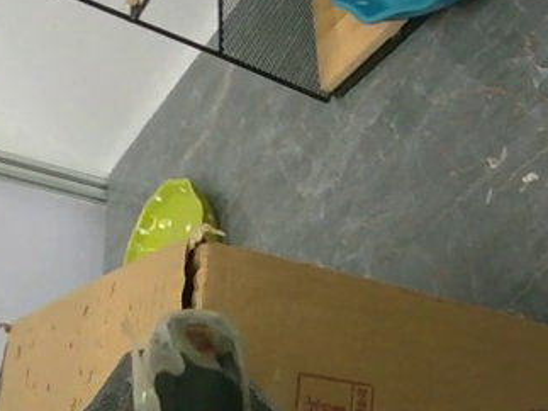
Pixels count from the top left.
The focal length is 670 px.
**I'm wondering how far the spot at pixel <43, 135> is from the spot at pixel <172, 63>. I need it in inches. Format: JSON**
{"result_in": 9.1}

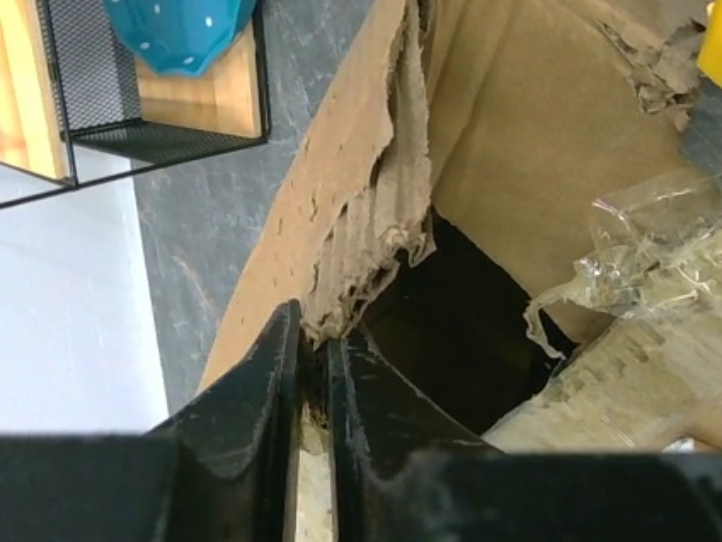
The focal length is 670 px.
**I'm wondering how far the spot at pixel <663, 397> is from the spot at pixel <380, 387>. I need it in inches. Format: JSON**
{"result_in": 3.4}

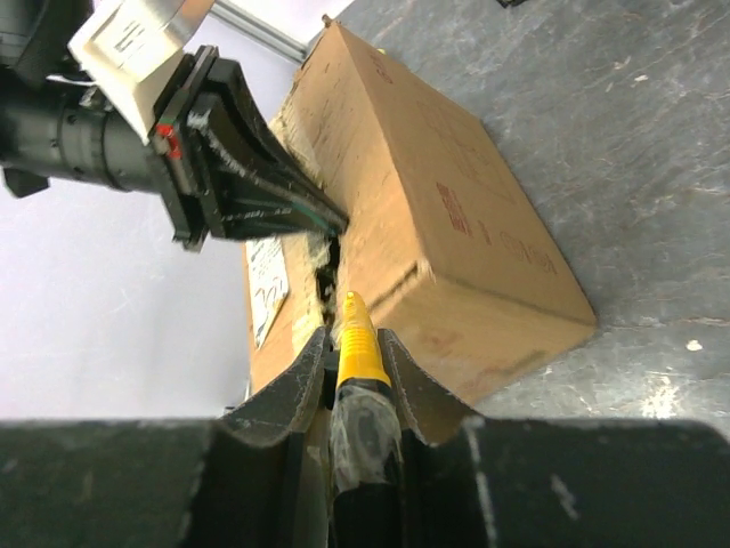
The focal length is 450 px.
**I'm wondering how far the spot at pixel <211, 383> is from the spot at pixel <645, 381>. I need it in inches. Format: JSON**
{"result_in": 27.2}

